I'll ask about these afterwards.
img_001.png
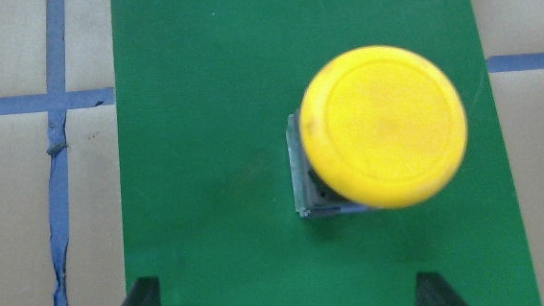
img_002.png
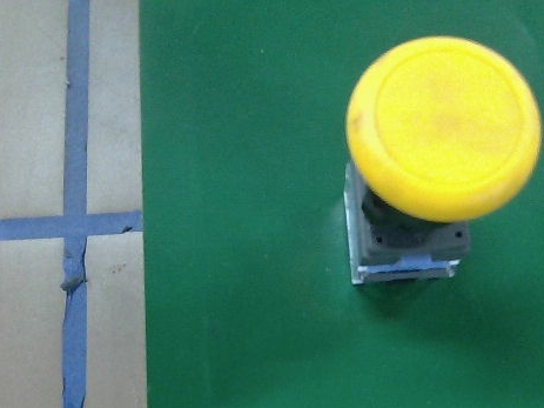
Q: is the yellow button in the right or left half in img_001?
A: right
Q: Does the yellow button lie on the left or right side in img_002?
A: right
